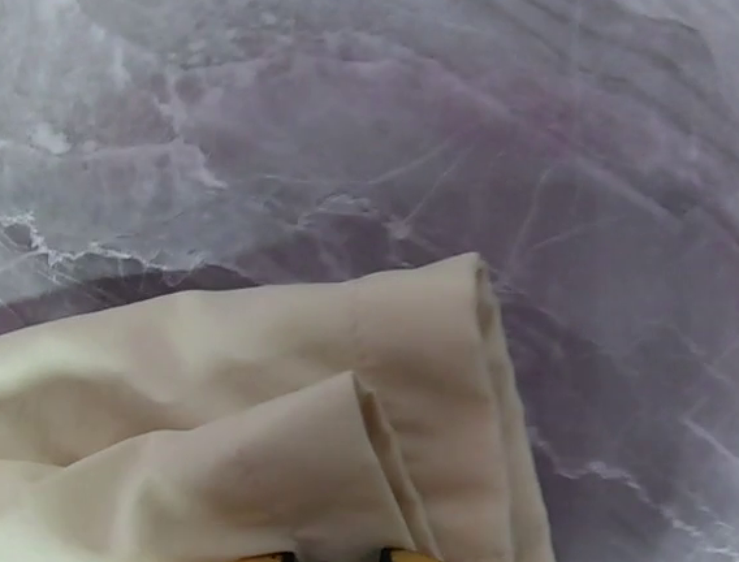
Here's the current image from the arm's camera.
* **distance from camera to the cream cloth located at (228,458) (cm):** 8.5
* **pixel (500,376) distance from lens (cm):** 9.5
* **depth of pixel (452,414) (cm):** 8.9
